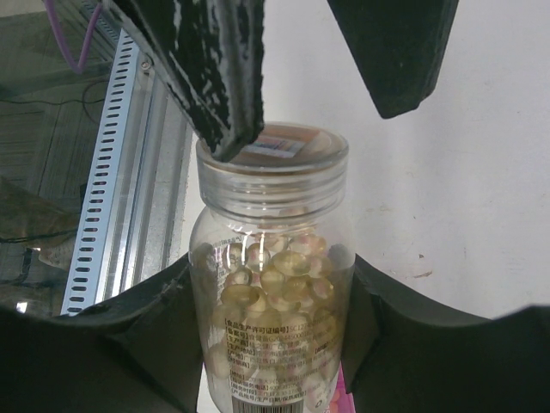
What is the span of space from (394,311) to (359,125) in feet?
0.956

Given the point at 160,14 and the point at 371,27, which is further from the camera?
the point at 371,27

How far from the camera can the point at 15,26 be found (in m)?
0.968

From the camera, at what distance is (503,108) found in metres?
0.316

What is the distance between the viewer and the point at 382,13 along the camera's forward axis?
90 millimetres

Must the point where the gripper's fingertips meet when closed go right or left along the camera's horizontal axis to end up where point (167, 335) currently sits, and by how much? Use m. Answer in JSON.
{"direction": "left", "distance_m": 0.026}

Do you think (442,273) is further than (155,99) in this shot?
No

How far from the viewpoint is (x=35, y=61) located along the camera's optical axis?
88.9 cm

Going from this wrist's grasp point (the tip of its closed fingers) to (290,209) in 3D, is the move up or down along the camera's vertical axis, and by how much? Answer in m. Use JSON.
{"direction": "up", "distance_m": 0.017}

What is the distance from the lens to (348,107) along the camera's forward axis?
13.68 inches

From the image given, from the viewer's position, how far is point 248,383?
9.7 cm

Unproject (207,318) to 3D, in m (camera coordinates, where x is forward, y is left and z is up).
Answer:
(0.096, 0.020, -0.031)

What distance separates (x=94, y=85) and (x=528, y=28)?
898mm

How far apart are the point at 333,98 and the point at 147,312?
0.325 metres

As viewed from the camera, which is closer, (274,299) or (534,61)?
(274,299)

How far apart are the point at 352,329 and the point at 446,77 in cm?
32.2

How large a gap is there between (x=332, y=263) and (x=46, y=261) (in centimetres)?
98.5

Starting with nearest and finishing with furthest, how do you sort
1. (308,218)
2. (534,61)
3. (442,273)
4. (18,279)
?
(308,218) → (442,273) → (534,61) → (18,279)

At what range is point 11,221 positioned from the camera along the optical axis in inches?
28.37

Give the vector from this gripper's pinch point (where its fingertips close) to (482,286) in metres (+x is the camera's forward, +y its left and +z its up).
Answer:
(0.128, -0.174, -0.047)

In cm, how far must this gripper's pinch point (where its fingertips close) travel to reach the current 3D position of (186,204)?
22.5

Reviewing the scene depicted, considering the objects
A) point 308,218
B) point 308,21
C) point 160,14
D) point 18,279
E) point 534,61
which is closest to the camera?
point 160,14

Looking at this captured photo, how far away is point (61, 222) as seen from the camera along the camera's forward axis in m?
0.807

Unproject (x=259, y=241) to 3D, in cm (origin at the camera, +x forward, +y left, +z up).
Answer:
(8.1, 0.4, -0.8)

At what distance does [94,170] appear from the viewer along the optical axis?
0.393m

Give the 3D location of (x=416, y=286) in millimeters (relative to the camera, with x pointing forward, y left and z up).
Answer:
(288, -121, -67)

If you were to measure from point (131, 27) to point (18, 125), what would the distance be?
1.898 meters
